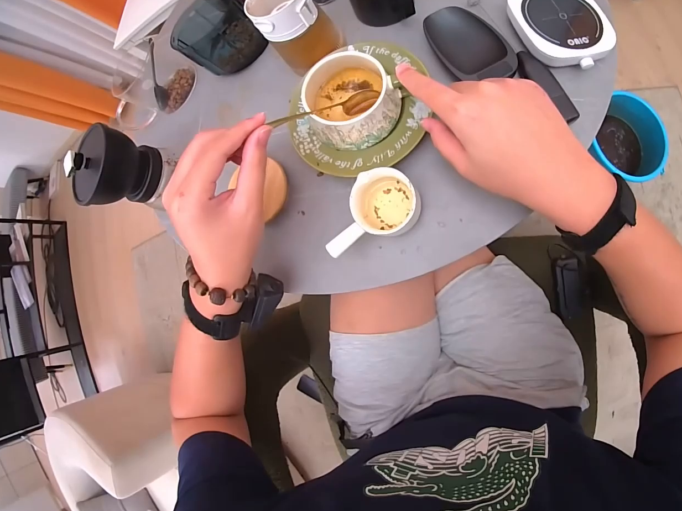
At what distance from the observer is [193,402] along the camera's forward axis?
1.137 feet

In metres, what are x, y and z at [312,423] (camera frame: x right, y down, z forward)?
(-0.124, 0.608, 1.135)

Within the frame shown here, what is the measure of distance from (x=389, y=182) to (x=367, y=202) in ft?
0.11

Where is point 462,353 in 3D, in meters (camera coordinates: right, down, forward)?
(0.171, 0.142, 0.453)

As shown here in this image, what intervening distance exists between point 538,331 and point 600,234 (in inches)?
11.74

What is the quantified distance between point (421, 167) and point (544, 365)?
13.41 inches

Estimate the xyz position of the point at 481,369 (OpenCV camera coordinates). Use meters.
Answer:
(0.195, 0.164, 0.433)

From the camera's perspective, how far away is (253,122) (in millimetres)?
241

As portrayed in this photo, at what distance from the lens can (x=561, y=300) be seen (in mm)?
495

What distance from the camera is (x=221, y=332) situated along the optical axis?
31.1 cm

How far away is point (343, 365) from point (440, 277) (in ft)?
0.64

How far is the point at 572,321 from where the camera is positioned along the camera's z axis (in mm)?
487

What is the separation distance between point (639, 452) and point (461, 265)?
37.1cm

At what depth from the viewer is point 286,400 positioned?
3.773 feet

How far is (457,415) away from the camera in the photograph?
0.38 meters

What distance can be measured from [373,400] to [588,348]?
40.8 cm

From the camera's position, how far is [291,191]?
1.312ft

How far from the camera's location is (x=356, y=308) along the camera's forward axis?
44.8 cm
